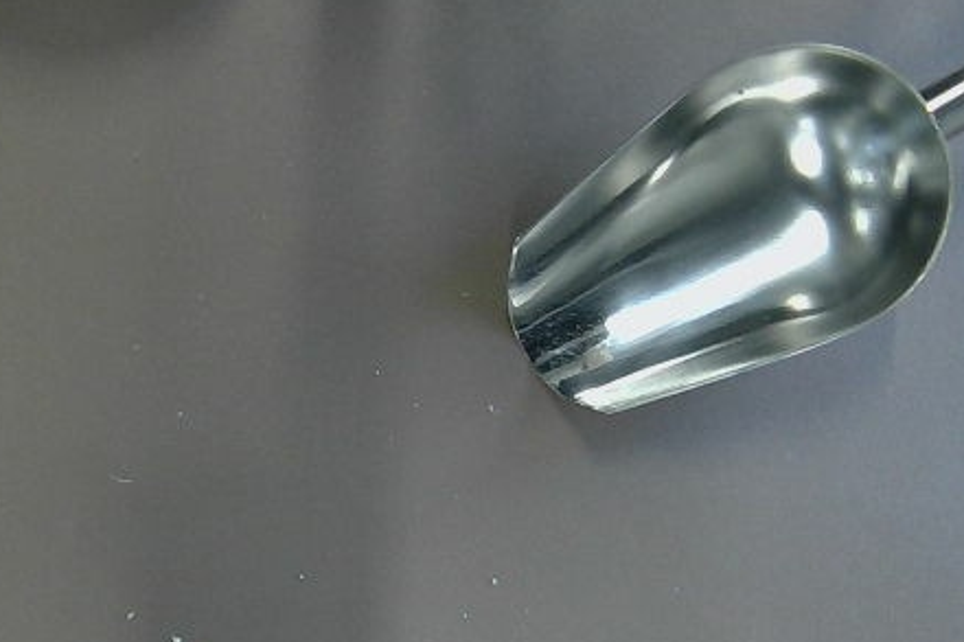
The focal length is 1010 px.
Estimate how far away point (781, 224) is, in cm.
34.5
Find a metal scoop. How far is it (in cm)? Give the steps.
Location: (730, 222)
Endpoints: (776, 50), (881, 312)
Apparent span = sqrt((881 - 776)**2 + (312 - 50)**2) = 282 px
Real span ~ 9.6 cm
Depth = focal length * real span / apparent span = 1010 * 9.6 / 282 = 34.4 cm
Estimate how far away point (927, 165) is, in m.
0.337
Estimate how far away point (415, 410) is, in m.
0.372
